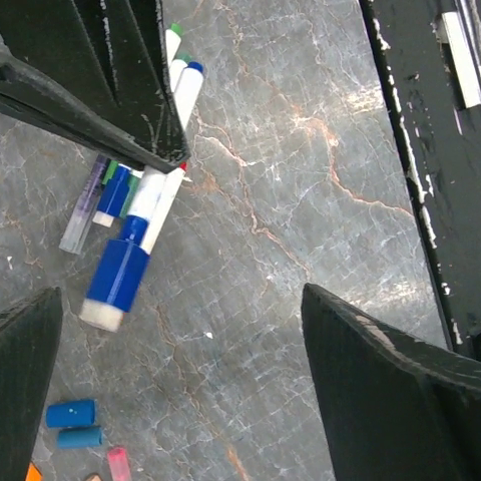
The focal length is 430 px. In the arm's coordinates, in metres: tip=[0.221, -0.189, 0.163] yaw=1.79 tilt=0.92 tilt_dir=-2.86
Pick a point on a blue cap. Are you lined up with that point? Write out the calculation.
Blue cap: at (86, 436)
Spot straight below the gripper: (199, 274)
Error right in the picture ~ -0.077 m
Error up in the picture ~ -0.110 m
Picture right, in the arm's axes = (cos(yaw), sin(yaw)) = (cos(1.79), sin(1.79)) = (-0.217, 0.976)
Picture up, in the arm's axes = (-sin(yaw), cos(yaw)) = (-0.976, -0.217)
Move = error right * picture right + error up * picture up = -0.077 * (-0.217, 0.976) + (-0.110) * (-0.976, -0.217) = (0.124, -0.051) m
Goal = tip + move = (0.221, -0.189) + (0.124, -0.051) = (0.345, -0.240) m
Length of the move = sqrt(0.124**2 + (-0.051)**2) = 0.134 m
Lined up (within 0.02 m)? 0.134 >= 0.02, so no
